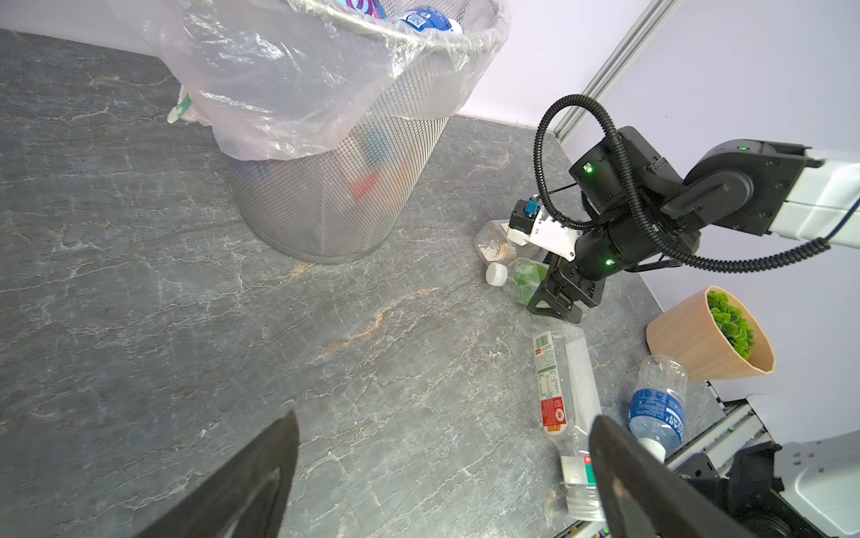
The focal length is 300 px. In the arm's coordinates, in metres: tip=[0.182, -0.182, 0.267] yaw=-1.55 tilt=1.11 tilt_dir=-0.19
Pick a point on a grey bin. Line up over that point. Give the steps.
Grey bin: pixel (320, 204)
Where the gripper would land: (326, 474)
Gap right in the picture ≈ -0.058 m
Gap up in the picture ≈ 0.205 m
Picture right, in the arm's axes = (cos(yaw), sin(yaw)) = (cos(-1.55), sin(-1.55)) = (0.021, -1.000)
Picture up, in the arm's axes = (-sin(yaw), cos(yaw)) = (1.000, 0.021)
Move = gap right * picture right + gap up * picture up = -0.058 * (0.021, -1.000) + 0.205 * (1.000, 0.021) = (0.204, 0.062) m
Target = tip + move = (0.182, -0.182) + (0.204, 0.062) = (0.386, -0.120) m
Length of the move = sqrt(0.204^2 + 0.062^2) = 0.213 m
Lined up to begin with (within 0.02 m)? 0.213 >= 0.02, so no
